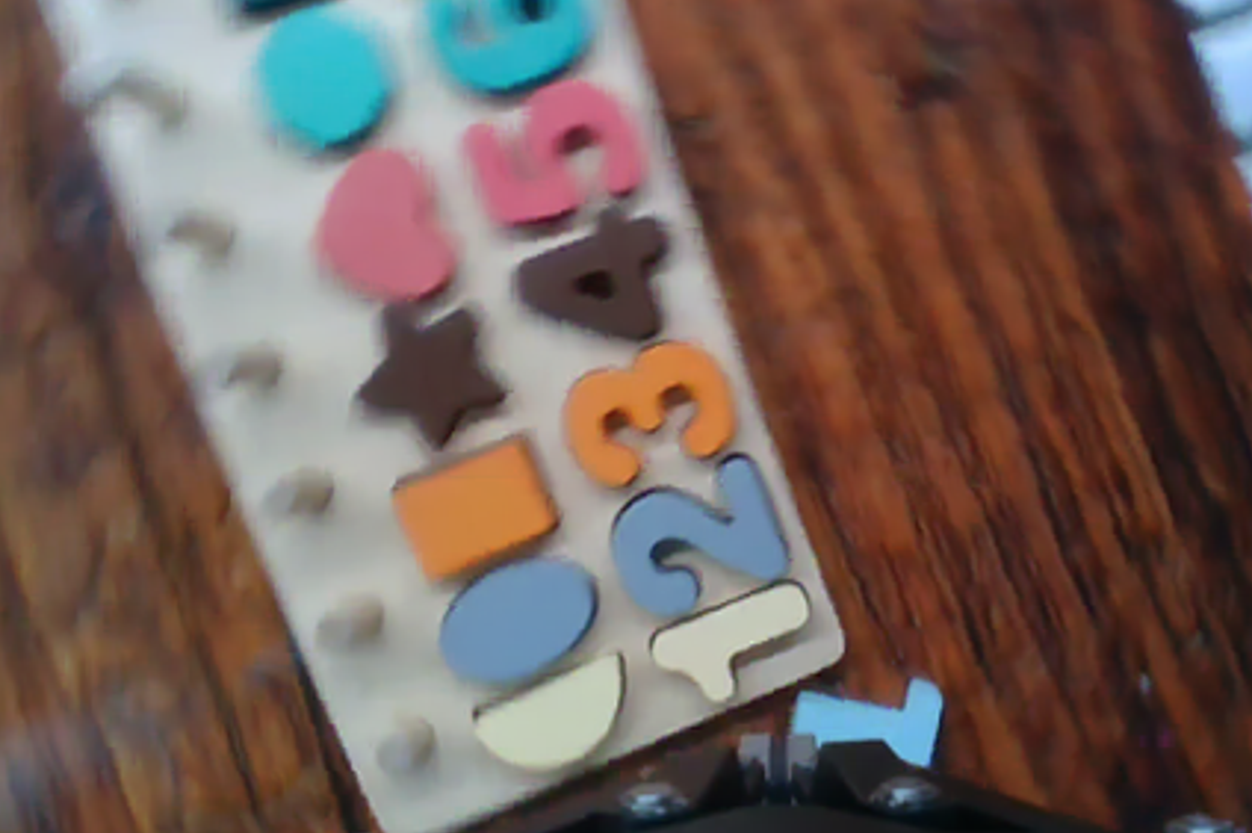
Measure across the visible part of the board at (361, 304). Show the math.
Physical size: about 13.8 cm
Edge pixels: (186, 369), (682, 187)
Size in pixels = sqrt((682 - 186)^2 + (369 - 187)^2) = 528 px
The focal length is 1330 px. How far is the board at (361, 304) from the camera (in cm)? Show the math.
Distance from the camera = focal length * physical size / size in pixels = 1330 * 13.8 / 528 = 34.8 cm
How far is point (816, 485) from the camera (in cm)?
39.2
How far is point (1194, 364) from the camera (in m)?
0.40
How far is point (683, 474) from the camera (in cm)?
38.2
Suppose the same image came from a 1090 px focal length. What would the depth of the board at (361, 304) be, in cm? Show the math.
Distance from the camera = focal length * physical size / size in pixels = 1090 * 13.8 / 528 = 28.5 cm
